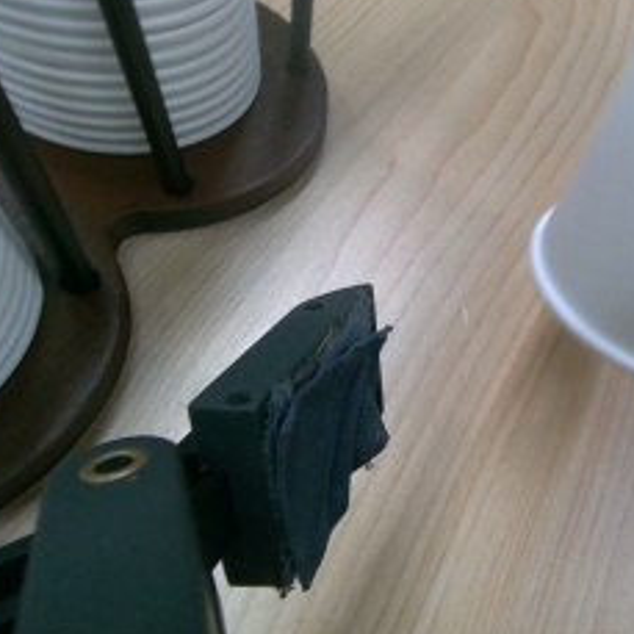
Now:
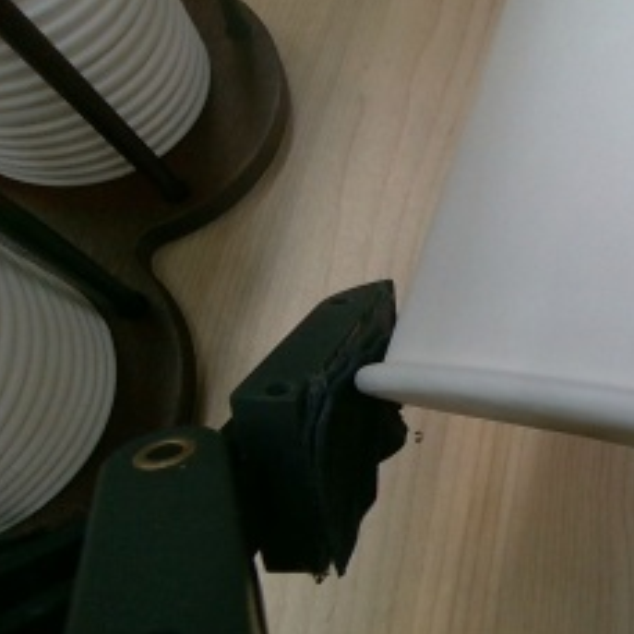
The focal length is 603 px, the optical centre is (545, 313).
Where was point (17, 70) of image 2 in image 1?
[82, 11]
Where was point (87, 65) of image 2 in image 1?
[153, 31]
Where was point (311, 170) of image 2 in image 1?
[322, 210]
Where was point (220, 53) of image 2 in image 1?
[272, 80]
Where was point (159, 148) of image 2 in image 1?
[182, 138]
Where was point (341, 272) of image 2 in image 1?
hidden
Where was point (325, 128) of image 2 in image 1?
[348, 178]
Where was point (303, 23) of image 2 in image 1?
[358, 84]
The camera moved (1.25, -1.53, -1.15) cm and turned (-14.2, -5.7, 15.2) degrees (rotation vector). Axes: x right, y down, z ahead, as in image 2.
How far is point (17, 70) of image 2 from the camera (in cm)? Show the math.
Same point in image 1: (82, 11)
Lens distortion: small
With the camera's turn undone = (82, 11) rotated by (14.2, 5.7, -15.2) degrees = (32, -26)
Parallax in y = -26 − 70 = -96 px
Pixels from centre = -26 − 313 = -339 px
Depth = (focal length × move down − pixels from centre × move ahead) / parallax = (603 × (-1.53) − (-339) × (-1.15)) / (-96) = (-922.59 − 389.85) / (-96) = -1312.44 / (-96) = 13.7 cm
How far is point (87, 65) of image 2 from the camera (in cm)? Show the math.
Same point in image 1: (153, 31)
Lens distortion: small
With the camera's turn undone = (153, 31) rotated by (14.2, 5.7, -15.2) degrees = (106, -27)
Parallax in y = -27 − 65 = -92 px
Pixels from centre = -27 − 313 = -340 px
Depth = (focal length × move down − pixels from centre × move ahead) / parallax = (603 × (-1.53) − (-340) × (-1.15)) / (-92) = (-922.59 − 391) / (-92) = -1313.59 / (-92) = 14.3 cm
